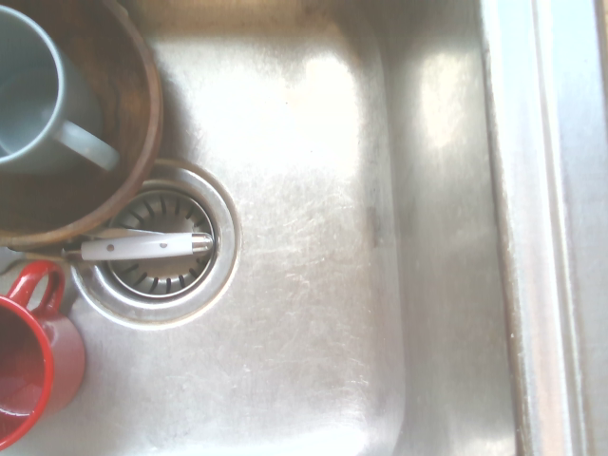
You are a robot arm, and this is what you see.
Distance between the drain at pixel column 169, row 272 and the spot at column 296, row 266 please
Answer in a sentence. The drain at pixel column 169, row 272 and the spot at column 296, row 266 are 9.0 cm apart.
Not the pixel distance, the real one: how far is the spot at column 147, row 383 from the spot at column 521, row 270? Answer in a sentence. Measured point to point, the spot at column 147, row 383 and the spot at column 521, row 270 are 27.4 cm apart.
closer one? the spot at column 296, row 266 / the spot at column 521, row 270
Answer in a sentence. Measured from the camera, the closer of the spot at column 296, row 266 and the spot at column 521, row 270 is the spot at column 521, row 270.
Checking: how far is the drain at pixel column 169, row 272 from my camera right now? Answer in a sentence. The depth of the drain at pixel column 169, row 272 is 40.5 cm.
Measured from the camera, is the spot at column 446, row 259 farther than the spot at column 375, row 371? no
camera to the spot at column 147, row 383 distance pls
Answer in a sentence. In camera coordinates, the spot at column 147, row 383 has a depth of 38.9 cm.
Looking at this photo, what's the depth of the spot at column 444, row 143? Answer in a sentence. The camera is separated from the spot at column 444, row 143 by 27.7 cm.
How far does the camera sit from the spot at column 281, row 88? Answer in a sentence. The spot at column 281, row 88 appears at a camera distance of 40.1 cm.
